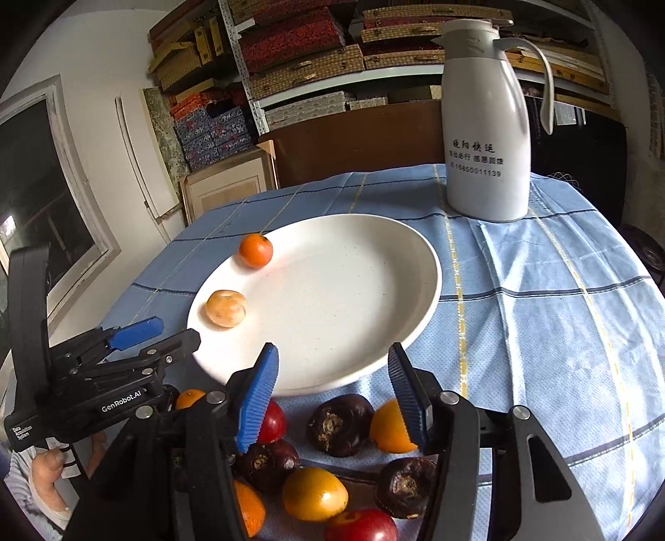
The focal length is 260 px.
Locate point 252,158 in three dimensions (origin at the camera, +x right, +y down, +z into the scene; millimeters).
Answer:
(-396, -608, 1097)

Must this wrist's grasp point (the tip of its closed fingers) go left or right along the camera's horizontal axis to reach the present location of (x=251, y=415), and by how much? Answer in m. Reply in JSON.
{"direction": "left", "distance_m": 0.030}

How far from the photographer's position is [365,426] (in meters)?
0.141

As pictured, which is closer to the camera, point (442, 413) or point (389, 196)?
point (442, 413)

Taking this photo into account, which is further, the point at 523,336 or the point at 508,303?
the point at 508,303

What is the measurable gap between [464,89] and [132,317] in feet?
2.021

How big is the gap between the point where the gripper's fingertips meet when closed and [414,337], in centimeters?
6.2

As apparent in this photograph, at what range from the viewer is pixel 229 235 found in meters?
0.481

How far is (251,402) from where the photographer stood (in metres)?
0.079

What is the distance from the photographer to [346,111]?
3.090ft

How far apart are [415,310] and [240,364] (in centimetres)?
15.6

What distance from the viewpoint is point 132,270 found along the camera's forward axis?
1053 mm

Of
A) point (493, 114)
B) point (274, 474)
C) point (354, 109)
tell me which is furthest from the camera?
point (354, 109)

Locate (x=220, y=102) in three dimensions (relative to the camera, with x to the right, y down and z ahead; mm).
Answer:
(-685, -1092, 1146)

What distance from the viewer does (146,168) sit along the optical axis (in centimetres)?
104.8

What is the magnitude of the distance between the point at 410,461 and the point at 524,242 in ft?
0.950

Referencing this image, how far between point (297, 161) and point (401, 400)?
1.223 m

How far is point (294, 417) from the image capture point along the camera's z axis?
0.566 feet

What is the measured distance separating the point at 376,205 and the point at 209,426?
0.416 metres

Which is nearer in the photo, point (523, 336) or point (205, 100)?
point (523, 336)

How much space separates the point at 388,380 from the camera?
0.182m

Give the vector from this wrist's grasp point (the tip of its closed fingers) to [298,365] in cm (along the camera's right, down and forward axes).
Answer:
(-3.0, 3.0, 7.2)

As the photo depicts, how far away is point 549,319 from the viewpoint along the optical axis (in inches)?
6.73

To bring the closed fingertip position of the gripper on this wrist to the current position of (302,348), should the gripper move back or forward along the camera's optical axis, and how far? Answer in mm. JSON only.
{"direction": "forward", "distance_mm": 87}

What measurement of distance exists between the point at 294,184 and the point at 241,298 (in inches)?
41.99

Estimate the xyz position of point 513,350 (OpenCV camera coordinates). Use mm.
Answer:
(144, 54, 165)

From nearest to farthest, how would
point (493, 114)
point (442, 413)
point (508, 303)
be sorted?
1. point (442, 413)
2. point (508, 303)
3. point (493, 114)
